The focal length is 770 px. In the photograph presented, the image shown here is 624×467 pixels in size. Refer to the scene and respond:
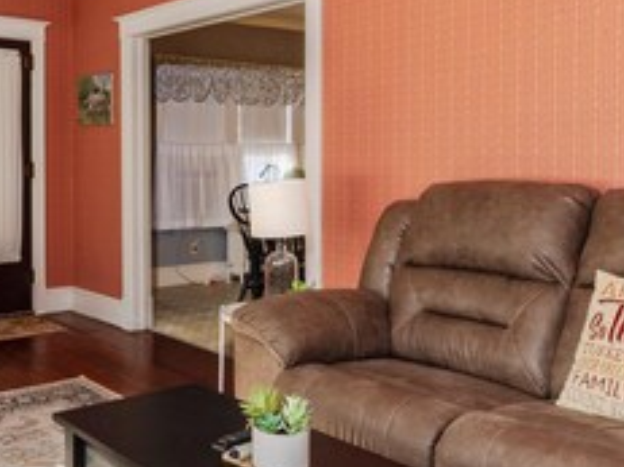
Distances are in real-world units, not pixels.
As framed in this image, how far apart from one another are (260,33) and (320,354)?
16.8 ft

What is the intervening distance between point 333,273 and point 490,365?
131 cm

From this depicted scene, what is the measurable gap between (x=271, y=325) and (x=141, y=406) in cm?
70

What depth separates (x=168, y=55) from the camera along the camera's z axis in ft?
22.2

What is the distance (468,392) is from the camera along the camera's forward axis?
8.58 ft

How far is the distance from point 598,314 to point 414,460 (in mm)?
728

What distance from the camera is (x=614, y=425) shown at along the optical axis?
2.36 meters

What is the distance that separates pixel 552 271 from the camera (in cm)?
285

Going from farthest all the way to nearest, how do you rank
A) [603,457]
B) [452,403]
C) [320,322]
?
1. [320,322]
2. [452,403]
3. [603,457]

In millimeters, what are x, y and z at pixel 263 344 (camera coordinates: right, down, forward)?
(-192, 388, 2776)

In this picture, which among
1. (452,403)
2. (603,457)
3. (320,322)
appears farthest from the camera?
(320,322)

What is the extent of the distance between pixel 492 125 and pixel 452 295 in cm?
82

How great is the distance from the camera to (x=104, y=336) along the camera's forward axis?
16.4 feet

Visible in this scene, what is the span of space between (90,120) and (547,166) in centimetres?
334

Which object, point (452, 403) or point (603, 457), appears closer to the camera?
point (603, 457)

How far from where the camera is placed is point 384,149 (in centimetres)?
375

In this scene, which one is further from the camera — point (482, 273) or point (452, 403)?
point (482, 273)

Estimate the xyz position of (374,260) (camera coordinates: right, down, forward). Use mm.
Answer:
(219, 105, 3334)

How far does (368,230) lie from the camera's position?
151 inches

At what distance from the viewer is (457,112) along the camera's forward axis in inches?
138

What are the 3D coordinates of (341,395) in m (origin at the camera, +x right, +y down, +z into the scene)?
(0.07, 0.51, 2.54)

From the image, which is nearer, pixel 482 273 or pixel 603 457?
pixel 603 457

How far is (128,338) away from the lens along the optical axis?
16.3 feet
